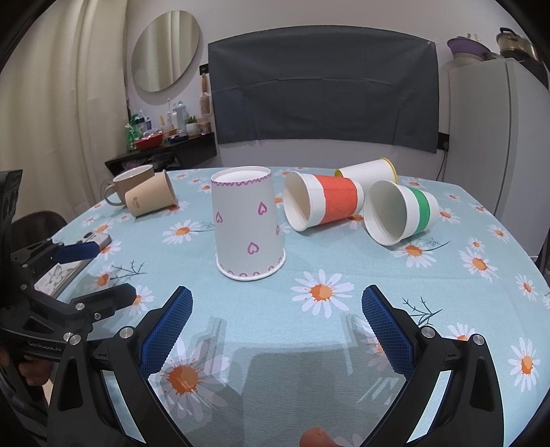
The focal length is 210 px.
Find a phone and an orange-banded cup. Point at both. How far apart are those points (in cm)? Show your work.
Phone: at (102, 239), depth: about 24.9 cm
Orange-banded cup: at (314, 199), depth: about 22.7 cm
Offset across the image: about 31.6 cm
Depth offset = 24.9 - 22.7 = 2.2 cm
Distance = sqrt(offset across the image^2 + depth offset^2) = sqrt(31.6^2 + 2.2^2) = 31.7 cm
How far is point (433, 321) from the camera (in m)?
0.13
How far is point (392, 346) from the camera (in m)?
0.07
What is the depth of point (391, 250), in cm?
21.7
